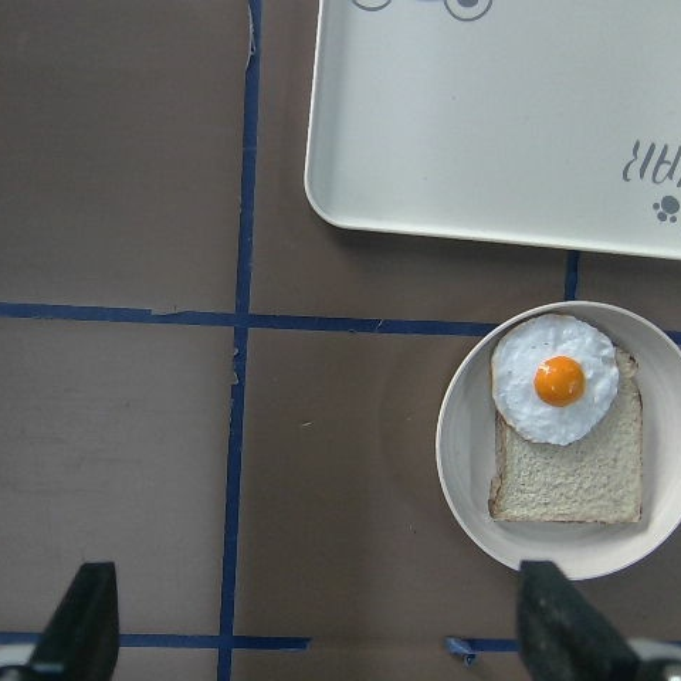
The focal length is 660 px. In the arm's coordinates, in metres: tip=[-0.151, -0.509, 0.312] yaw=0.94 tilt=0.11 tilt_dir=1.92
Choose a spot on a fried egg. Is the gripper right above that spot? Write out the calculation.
Fried egg: at (555, 372)
Spot straight below the gripper: (255, 413)
Error right in the picture ≈ 0.204 m
Error up in the picture ≈ 0.028 m
Picture right, in the arm's axes = (cos(yaw), sin(yaw)) = (cos(0.94), sin(0.94)) = (0.590, 0.808)
Picture up, in the arm's axes = (-sin(yaw), cos(yaw)) = (-0.808, 0.590)
Move = error right × picture right + error up × picture up = 0.204 × (0.590, 0.808) + 0.028 × (-0.808, 0.590) = (0.098, 0.181) m
New position = tip + move = (-0.151, -0.509) + (0.098, 0.181) = (-0.053, -0.328) m
Length of the move = √(0.098² + 0.181²) = 0.206 m
Lined up (within 0.02 m)? 0.206 ≥ 0.02, so no
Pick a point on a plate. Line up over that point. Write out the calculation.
Plate: at (589, 549)
Spot straight below the gripper: (255, 413)
Error right in the picture ≈ 0.241 m
Error up in the picture ≈ -0.105 m
Picture right, in the arm's axes = (cos(yaw), sin(yaw)) = (cos(0.94), sin(0.94)) = (0.590, 0.808)
Picture up, in the arm's axes = (-sin(yaw), cos(yaw)) = (-0.808, 0.590)
Move = error right × picture right + error up × picture up = 0.241 × (0.590, 0.808) + (-0.105) × (-0.808, 0.590) = (0.227, 0.133) m
New position = tip + move = (-0.151, -0.509) + (0.227, 0.133) = (0.076, -0.376) m
Length of the move = √(0.227² + 0.133²) = 0.263 m
Lined up to begin with (within 0.02 m)? 0.263 ≥ 0.02, so no
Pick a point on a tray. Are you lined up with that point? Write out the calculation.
Tray: at (514, 121)
Spot straight below the gripper: (255, 413)
Error right in the picture ≈ 0.189 m
Error up in the picture ≈ 0.206 m
Picture right, in the arm's axes = (cos(yaw), sin(yaw)) = (cos(0.94), sin(0.94)) = (0.590, 0.808)
Picture up, in the arm's axes = (-sin(yaw), cos(yaw)) = (-0.808, 0.590)
Move = error right × picture right + error up × picture up = 0.189 × (0.590, 0.808) + 0.206 × (-0.808, 0.590) = (-0.055, 0.274) m
New position = tip + move = (-0.151, -0.509) + (-0.055, 0.274) = (-0.206, -0.235) m
Length of the move = √((-0.055)² + 0.274²) = 0.279 m
Lined up (within 0.02 m)? 0.279 ≥ 0.02, so no
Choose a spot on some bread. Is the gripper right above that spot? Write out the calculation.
Bread: at (586, 481)
Spot straight below the gripper: (255, 413)
Error right in the picture ≈ 0.235 m
Error up in the picture ≈ -0.052 m
Picture right, in the arm's axes = (cos(yaw), sin(yaw)) = (cos(0.94), sin(0.94)) = (0.590, 0.808)
Picture up, in the arm's axes = (-sin(yaw), cos(yaw)) = (-0.808, 0.590)
Move = error right × picture right + error up × picture up = 0.235 × (0.590, 0.808) + (-0.052) × (-0.808, 0.590) = (0.181, 0.159) m
New position = tip + move = (-0.151, -0.509) + (0.181, 0.159) = (0.030, -0.350) m
Length of the move = √(0.181² + 0.159²) = 0.241 m
Lined up (within 0.02 m)? 0.241 ≥ 0.02, so no
